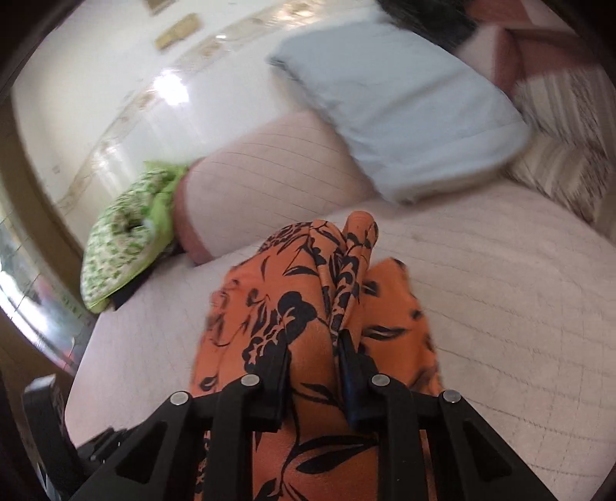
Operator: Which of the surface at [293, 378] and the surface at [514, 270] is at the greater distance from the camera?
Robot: The surface at [514, 270]
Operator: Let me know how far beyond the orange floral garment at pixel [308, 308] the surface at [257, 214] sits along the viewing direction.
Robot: 35cm
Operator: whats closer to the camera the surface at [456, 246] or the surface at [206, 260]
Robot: The surface at [456, 246]
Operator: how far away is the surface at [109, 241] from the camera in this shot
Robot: 37cm
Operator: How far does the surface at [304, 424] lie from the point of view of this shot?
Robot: 8cm
